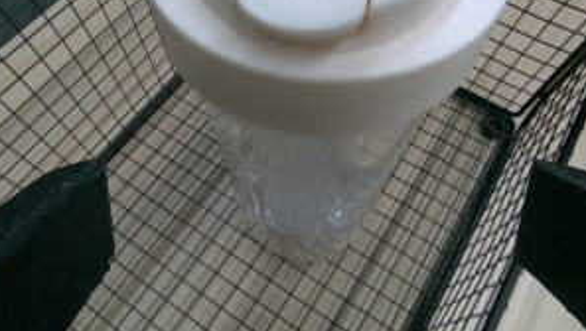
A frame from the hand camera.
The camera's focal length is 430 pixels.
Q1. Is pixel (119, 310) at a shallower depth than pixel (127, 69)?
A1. yep

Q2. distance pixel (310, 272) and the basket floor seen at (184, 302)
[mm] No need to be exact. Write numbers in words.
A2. seventy-one millimetres

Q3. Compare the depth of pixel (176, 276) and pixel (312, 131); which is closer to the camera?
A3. pixel (312, 131)

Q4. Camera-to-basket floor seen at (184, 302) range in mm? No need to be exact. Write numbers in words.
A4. two hundred thirty-six millimetres

